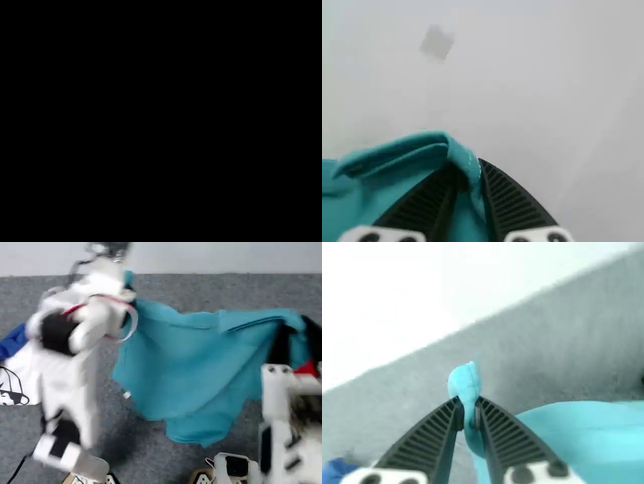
1. Which one is closer to the lens, the surface at (503, 267) or the surface at (524, 462), in this image? Reply in plain English.
From the camera's viewpoint, the closer of the surface at (503, 267) and the surface at (524, 462) is the surface at (524, 462).
2. What is the distance between the camera and the surface at (530, 447)? (Unit: mm) Reply in plain English.
The camera is separated from the surface at (530, 447) by 88 millimetres.
3. Estimate the real-world distance between the surface at (605, 397) and the surface at (470, 251). (Unit: mm) Reply in plain English.
The distance from the surface at (605, 397) to the surface at (470, 251) is 339 millimetres.
4. Report the point-to-point distance between the surface at (458, 306) and the surface at (524, 462). (Unit: mm) Reply in plain English.
The distance of the surface at (458, 306) from the surface at (524, 462) is about 417 millimetres.
